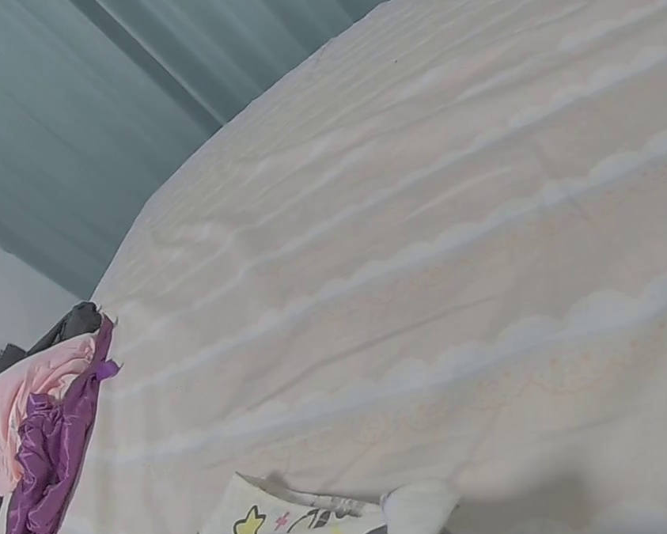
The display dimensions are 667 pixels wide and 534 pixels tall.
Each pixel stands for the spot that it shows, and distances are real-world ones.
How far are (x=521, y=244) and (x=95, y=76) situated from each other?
5.733ft

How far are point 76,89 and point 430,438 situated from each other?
6.066 ft

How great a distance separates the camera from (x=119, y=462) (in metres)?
0.340

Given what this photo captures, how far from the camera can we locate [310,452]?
0.184m

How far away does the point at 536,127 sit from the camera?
0.716 feet

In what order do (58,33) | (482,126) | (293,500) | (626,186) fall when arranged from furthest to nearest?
(58,33), (482,126), (293,500), (626,186)

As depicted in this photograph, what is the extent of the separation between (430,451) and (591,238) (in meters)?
0.109

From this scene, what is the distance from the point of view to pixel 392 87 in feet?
1.392

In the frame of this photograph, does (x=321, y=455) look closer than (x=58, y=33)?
Yes

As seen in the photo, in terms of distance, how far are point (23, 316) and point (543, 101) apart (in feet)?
8.769

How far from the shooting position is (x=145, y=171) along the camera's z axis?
5.605ft

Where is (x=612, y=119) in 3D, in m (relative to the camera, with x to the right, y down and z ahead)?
(0.142, -0.082, 0.180)

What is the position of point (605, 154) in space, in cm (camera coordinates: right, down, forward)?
(12.8, -5.8, 16.9)

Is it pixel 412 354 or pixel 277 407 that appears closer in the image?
pixel 412 354

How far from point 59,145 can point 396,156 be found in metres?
1.875

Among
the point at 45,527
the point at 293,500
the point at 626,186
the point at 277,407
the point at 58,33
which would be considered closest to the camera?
the point at 626,186

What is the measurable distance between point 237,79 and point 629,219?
4.899 feet

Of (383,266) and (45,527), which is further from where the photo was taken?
(45,527)

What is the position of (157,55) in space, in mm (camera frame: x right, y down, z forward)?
(-637, -751, 1360)

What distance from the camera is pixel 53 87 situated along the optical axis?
4.751ft

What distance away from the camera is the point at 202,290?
423 millimetres

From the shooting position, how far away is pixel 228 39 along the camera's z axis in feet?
4.309

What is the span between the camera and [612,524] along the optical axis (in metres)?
0.084
